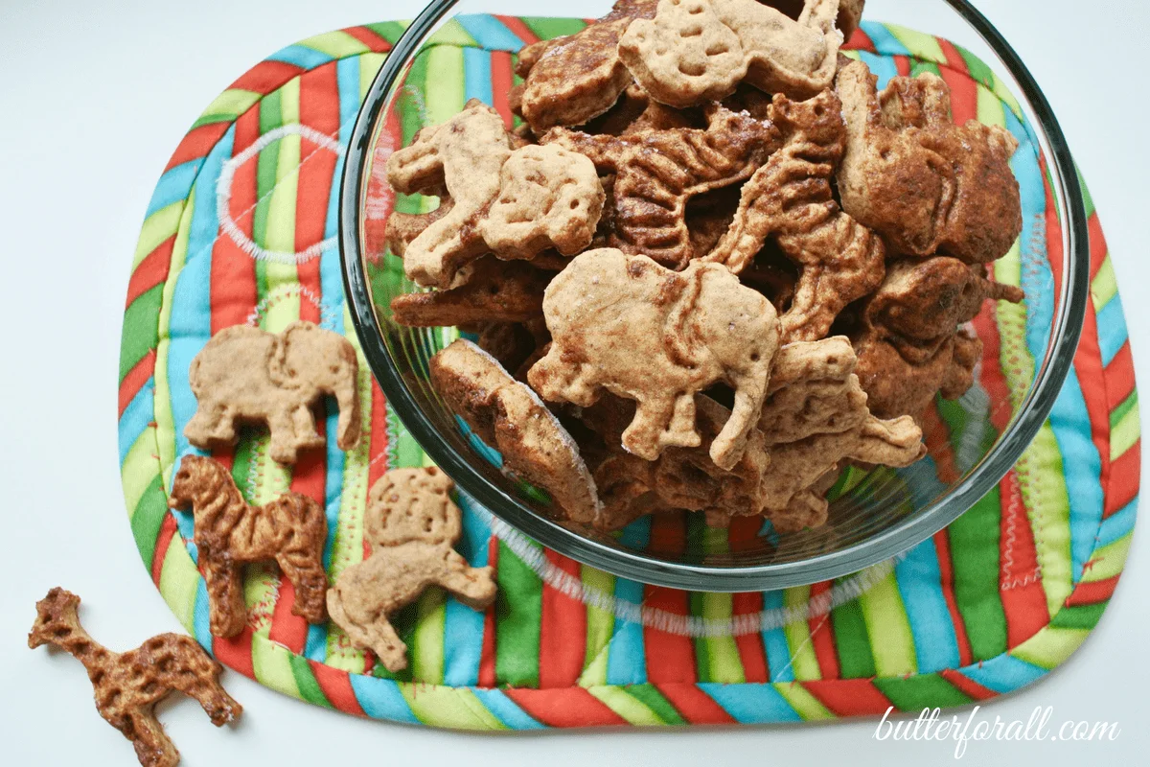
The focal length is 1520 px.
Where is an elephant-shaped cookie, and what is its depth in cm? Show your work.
Position in the image: (656, 347)
Endpoints: (544, 309), (765, 382)
Apparent size = sqrt((765 - 544)^2 + (382 - 309)^2) = 233 px
Real size: about 5.4 cm
Distance from the camera = focal length * real size / apparent size = 1520 * 5.4 / 233 = 35.2 cm
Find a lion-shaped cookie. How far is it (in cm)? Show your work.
Position in the image: (403, 561)
Endpoints: (367, 649), (441, 472)
Apparent size = sqrt((441 - 367)^2 + (649 - 472)^2) = 192 px
Real size: about 5.5 cm
Distance from the camera = focal length * real size / apparent size = 1520 * 5.5 / 192 = 43.5 cm
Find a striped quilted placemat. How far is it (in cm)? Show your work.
Position in the image: (554, 603)
Endpoints: (126, 320), (1106, 595)
Apparent size = sqrt((1106 - 126)^2 + (595 - 320)^2) = 1018 px
Real size: about 30.1 cm
Distance from the camera = focal length * real size / apparent size = 1520 * 30.1 / 1018 = 44.9 cm
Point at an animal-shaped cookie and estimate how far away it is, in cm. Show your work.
Position in the image: (805, 219)
Endpoints: (789, 99), (818, 338)
Apparent size = sqrt((818 - 789)^2 + (338 - 99)^2) = 241 px
Real size: about 5.8 cm
Distance from the camera = focal length * real size / apparent size = 1520 * 5.8 / 241 = 36.6 cm
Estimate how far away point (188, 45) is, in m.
0.52
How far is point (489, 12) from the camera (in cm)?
49.2
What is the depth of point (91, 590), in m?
0.47
